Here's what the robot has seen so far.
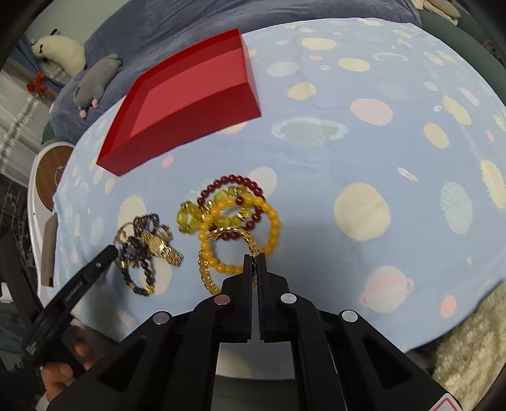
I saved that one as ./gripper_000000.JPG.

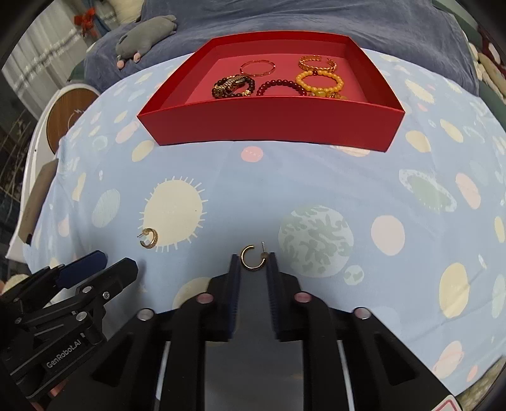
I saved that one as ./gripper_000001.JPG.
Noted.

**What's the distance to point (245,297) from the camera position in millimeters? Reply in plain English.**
The distance from the camera to point (245,297) comes out to 117 millimetres.

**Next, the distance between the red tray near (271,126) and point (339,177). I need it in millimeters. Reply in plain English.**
The estimated distance from point (339,177) to the red tray near (271,126) is 68 millimetres.

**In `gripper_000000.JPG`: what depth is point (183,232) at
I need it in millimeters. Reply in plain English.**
The camera depth at point (183,232) is 176 millimetres.

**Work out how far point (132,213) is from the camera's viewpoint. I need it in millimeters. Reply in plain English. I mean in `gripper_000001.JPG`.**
The z-distance from the camera to point (132,213) is 161 millimetres.

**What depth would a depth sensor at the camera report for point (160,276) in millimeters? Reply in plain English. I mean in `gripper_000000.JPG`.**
By my estimate, point (160,276) is 170 millimetres from the camera.

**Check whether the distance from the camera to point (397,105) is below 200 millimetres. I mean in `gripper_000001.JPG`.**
Yes.

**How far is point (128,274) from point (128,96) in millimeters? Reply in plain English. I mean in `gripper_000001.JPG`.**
The distance from point (128,274) to point (128,96) is 403 millimetres.

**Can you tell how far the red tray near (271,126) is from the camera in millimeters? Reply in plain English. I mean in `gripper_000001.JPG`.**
The camera is separated from the red tray near (271,126) by 150 millimetres.

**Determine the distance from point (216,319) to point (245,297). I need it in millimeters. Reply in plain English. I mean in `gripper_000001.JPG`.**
The Euclidean distance from point (216,319) to point (245,297) measures 52 millimetres.

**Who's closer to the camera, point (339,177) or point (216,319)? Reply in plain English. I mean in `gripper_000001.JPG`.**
Measured from the camera, the closer of point (339,177) and point (216,319) is point (216,319).

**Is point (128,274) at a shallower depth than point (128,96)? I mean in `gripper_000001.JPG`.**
Yes.

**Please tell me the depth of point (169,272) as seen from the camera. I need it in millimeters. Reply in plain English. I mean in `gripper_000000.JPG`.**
Along the camera's viewing axis, point (169,272) is 169 millimetres out.

